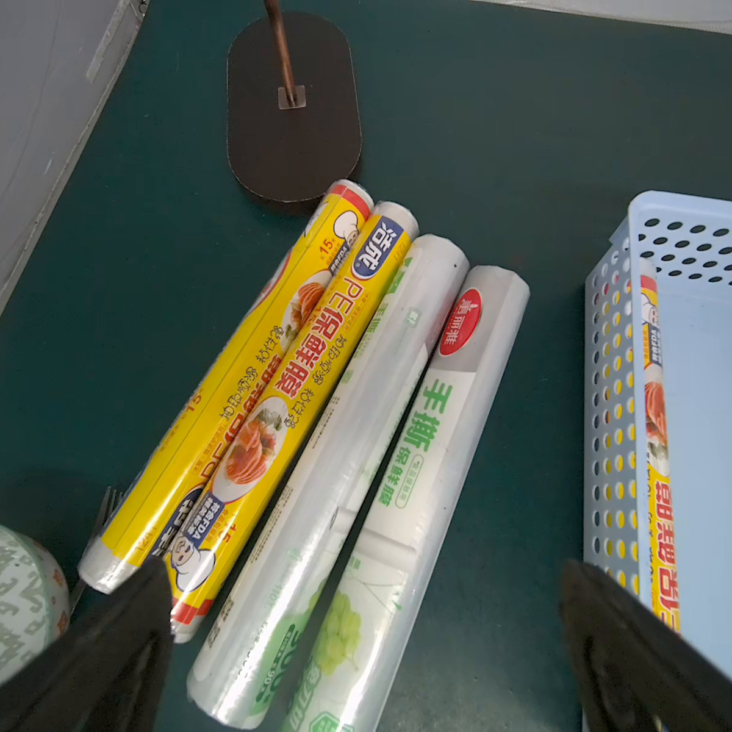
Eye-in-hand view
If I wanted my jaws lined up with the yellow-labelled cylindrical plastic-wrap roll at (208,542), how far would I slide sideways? 9.6 centimetres left.
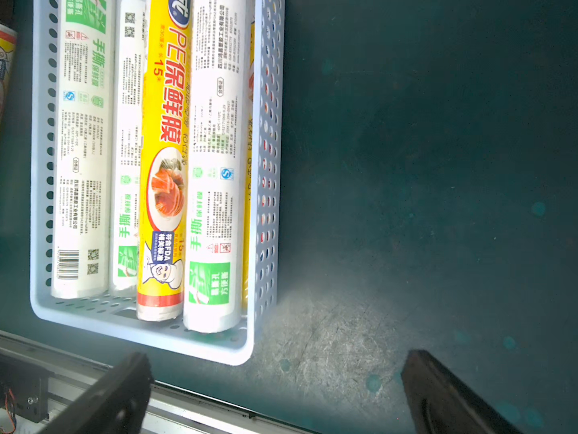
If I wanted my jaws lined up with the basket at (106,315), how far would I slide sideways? 15.9 centimetres left.
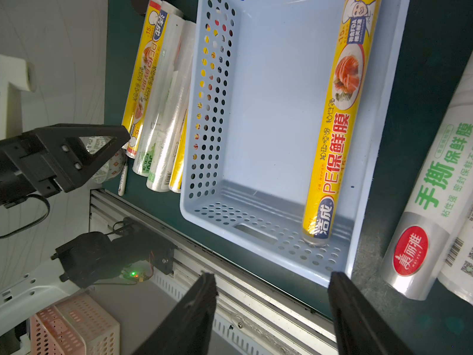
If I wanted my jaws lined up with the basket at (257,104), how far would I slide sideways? 1.7 centimetres left.
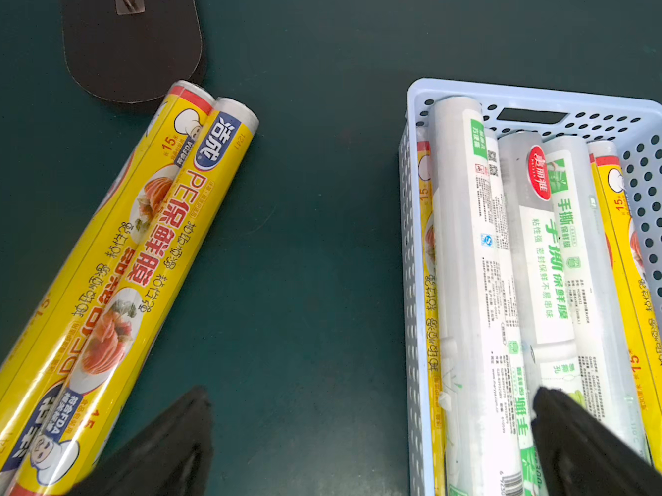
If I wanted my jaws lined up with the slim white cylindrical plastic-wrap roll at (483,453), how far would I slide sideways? 6.6 centimetres right.
